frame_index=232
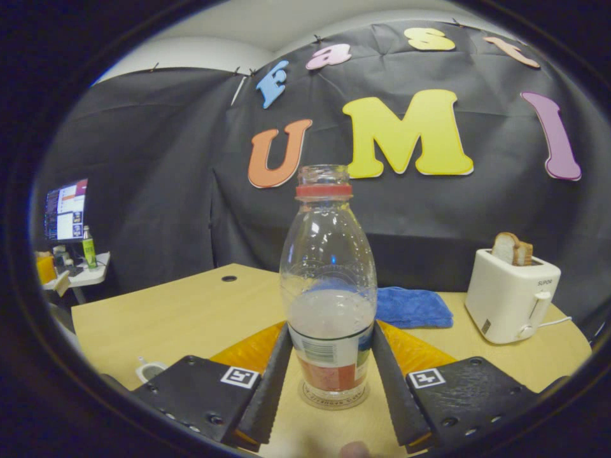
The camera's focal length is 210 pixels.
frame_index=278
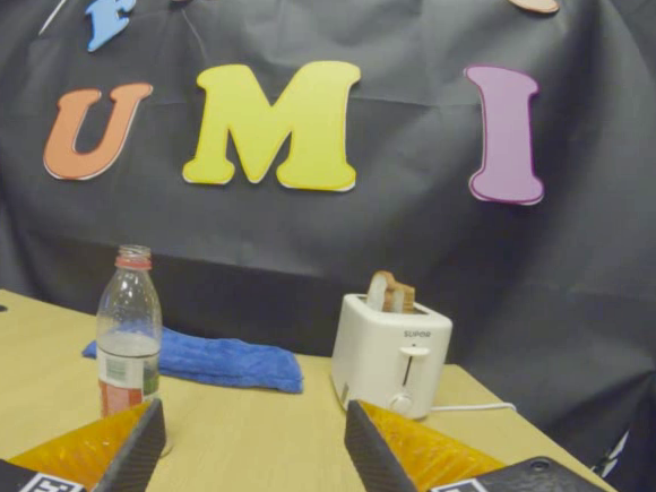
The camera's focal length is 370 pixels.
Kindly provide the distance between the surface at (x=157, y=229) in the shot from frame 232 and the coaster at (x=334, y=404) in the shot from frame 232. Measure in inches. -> I get 41.9 inches.
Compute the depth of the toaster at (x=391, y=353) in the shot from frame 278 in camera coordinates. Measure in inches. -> Around 16.3 inches.
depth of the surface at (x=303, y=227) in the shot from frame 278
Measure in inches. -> Roughly 27.2 inches.
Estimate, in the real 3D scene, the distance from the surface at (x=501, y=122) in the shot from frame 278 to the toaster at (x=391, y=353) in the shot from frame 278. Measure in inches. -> Close to 21.6 inches.
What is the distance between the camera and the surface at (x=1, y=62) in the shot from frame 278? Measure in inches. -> Depth: 26.6 inches.
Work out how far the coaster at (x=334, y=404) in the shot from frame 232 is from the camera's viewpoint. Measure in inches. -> 4.8 inches, roughly.
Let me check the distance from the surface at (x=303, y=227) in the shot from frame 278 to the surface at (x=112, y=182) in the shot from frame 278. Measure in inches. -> Just about 17.9 inches.
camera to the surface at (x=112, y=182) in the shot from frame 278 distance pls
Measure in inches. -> Looks like 28.8 inches.
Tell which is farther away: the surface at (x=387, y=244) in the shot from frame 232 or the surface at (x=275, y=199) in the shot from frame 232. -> the surface at (x=275, y=199) in the shot from frame 232
